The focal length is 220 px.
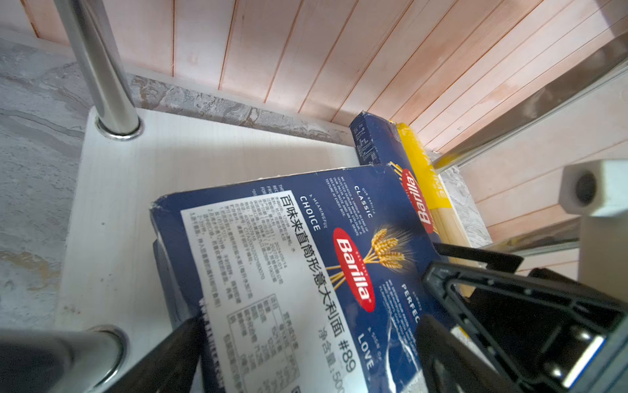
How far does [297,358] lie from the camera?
0.348 feet

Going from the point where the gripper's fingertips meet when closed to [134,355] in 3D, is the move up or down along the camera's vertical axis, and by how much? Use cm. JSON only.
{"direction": "down", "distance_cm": 3.4}

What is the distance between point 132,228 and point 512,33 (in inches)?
23.53

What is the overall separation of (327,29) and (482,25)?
0.259 m

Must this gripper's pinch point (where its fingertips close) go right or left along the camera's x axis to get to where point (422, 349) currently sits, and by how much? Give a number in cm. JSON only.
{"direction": "right", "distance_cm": 4.8}

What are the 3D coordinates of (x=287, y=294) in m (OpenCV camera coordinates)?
(-0.010, 0.045, 0.116)

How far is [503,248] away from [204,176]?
0.408 m

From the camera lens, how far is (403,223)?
0.193m

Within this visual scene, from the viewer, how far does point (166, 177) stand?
18.3 centimetres

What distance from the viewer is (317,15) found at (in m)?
0.298

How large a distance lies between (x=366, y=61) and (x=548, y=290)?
369 millimetres

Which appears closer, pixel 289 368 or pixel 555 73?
pixel 289 368

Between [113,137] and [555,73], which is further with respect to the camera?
[555,73]

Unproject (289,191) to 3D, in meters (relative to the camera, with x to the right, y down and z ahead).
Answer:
(-0.012, -0.007, 0.145)

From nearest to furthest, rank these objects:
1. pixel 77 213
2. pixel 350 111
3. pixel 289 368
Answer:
pixel 289 368
pixel 77 213
pixel 350 111

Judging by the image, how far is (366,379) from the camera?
4.75 inches

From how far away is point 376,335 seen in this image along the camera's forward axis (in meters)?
0.134

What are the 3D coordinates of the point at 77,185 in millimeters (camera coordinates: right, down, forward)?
(-161, -12, 153)

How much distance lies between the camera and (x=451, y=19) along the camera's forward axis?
337 millimetres

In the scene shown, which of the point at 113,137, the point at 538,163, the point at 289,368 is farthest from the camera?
the point at 538,163

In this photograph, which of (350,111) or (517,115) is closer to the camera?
(517,115)

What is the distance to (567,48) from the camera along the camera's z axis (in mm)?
428

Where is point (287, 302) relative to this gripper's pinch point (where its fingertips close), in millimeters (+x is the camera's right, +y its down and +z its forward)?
(-10, -3, 21)

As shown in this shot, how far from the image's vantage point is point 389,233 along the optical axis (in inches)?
7.02

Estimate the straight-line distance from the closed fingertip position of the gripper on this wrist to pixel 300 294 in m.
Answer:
0.026

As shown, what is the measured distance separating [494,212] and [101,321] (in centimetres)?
81.7

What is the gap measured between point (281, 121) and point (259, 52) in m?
0.096
